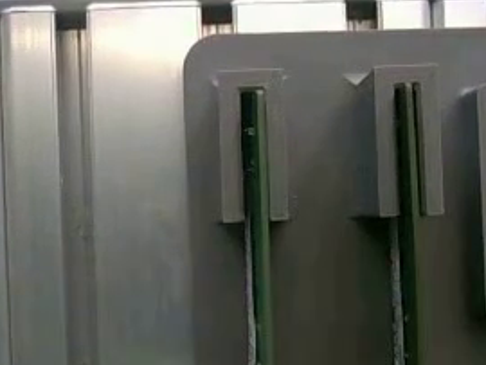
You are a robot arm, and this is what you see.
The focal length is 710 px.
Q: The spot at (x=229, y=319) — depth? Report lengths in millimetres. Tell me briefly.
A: Roughly 184 mm.
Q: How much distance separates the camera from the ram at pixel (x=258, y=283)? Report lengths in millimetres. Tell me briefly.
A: Roughly 167 mm from the viewpoint.
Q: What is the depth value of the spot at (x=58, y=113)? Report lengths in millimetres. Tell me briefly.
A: Maybe 196 mm.
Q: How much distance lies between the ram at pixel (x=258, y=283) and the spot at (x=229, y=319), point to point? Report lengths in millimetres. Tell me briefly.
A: Close to 22 mm.
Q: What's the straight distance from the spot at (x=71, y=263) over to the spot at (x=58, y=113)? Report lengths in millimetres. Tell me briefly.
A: About 41 mm, straight-line.
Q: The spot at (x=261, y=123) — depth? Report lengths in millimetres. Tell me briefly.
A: Looks like 163 mm.
